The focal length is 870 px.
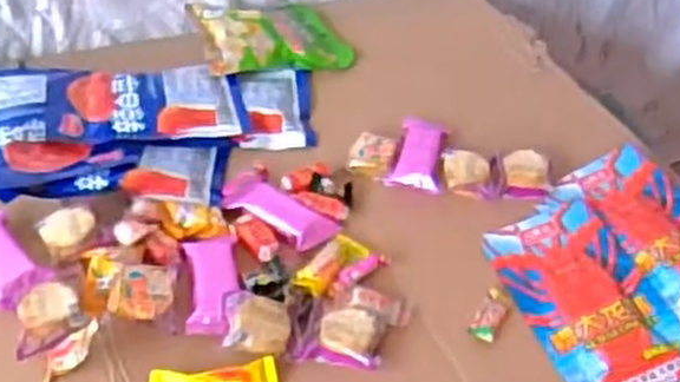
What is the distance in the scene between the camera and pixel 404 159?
0.765 meters

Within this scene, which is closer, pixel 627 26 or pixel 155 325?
pixel 155 325

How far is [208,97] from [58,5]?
0.607ft

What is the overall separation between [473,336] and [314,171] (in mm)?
208

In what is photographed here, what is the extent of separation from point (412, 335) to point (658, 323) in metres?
0.180

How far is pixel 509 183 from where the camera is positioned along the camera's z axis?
750 mm

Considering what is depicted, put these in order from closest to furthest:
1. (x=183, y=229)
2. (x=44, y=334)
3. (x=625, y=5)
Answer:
(x=44, y=334)
(x=183, y=229)
(x=625, y=5)

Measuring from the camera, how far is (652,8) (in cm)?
121.7

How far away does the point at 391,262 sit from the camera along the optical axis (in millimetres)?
705

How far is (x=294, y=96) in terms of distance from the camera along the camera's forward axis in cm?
85.5

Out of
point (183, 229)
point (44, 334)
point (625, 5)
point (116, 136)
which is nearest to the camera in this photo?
point (44, 334)

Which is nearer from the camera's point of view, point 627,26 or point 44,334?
point 44,334

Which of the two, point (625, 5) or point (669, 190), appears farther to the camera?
point (625, 5)

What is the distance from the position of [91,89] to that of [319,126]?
21.1 cm

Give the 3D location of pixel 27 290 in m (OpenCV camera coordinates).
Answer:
(-0.226, 0.072, 0.648)

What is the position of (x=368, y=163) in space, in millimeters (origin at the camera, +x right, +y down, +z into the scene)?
(26, -25, 767)

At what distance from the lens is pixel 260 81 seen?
0.861 meters

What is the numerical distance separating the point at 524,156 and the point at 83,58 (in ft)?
1.541

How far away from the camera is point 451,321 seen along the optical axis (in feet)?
2.158

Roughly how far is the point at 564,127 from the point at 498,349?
0.291m

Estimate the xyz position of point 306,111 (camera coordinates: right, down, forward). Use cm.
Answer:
(-3.2, -7.7, 84.4)

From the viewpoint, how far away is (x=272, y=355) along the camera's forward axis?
620 millimetres

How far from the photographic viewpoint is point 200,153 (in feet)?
2.591
